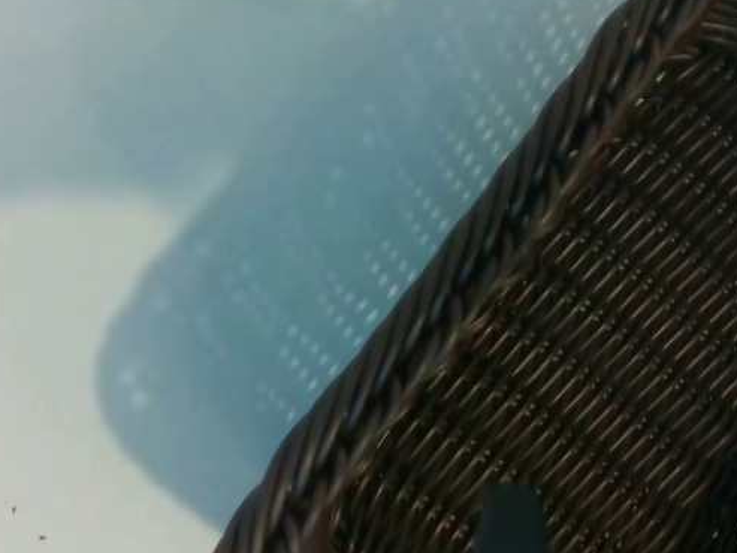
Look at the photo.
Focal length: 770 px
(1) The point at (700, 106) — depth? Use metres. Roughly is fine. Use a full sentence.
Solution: The z-distance from the camera to the point at (700, 106) is 0.34 metres.
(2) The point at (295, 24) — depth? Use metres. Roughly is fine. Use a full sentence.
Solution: The z-distance from the camera to the point at (295, 24) is 0.31 metres.
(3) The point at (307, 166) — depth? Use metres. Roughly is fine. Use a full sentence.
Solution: The z-distance from the camera to the point at (307, 166) is 0.30 metres.
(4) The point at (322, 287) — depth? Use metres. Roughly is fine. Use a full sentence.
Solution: The z-distance from the camera to the point at (322, 287) is 0.30 metres.
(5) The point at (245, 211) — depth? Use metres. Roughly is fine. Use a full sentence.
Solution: The z-distance from the camera to the point at (245, 211) is 0.30 metres.
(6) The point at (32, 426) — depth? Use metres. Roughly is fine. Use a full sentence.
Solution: The z-distance from the camera to the point at (32, 426) is 0.27 metres.
